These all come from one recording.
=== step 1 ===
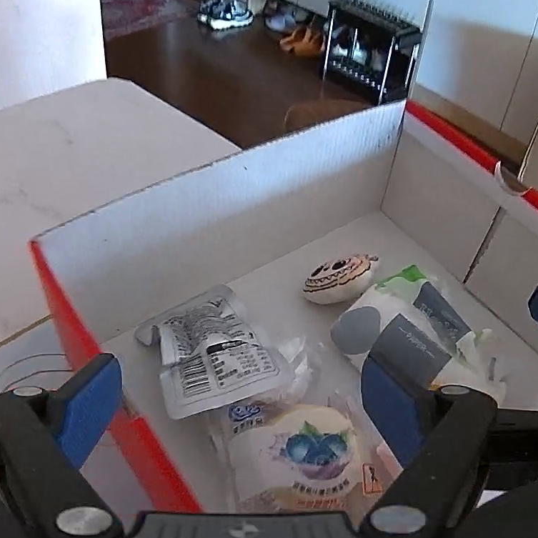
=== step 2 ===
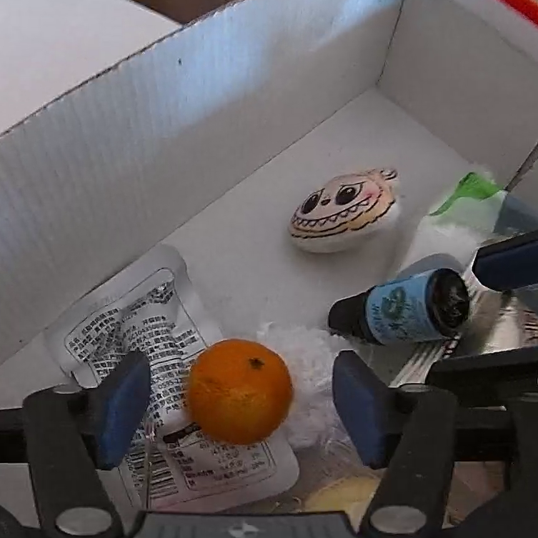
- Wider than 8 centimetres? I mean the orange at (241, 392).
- No
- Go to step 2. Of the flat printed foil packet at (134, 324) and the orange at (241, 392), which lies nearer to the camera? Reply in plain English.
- Out of the flat printed foil packet at (134, 324) and the orange at (241, 392), closest to the camera is the orange.
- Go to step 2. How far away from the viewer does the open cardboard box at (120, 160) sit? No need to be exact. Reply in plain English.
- By my estimate, the open cardboard box at (120, 160) is 19 centimetres from the camera.
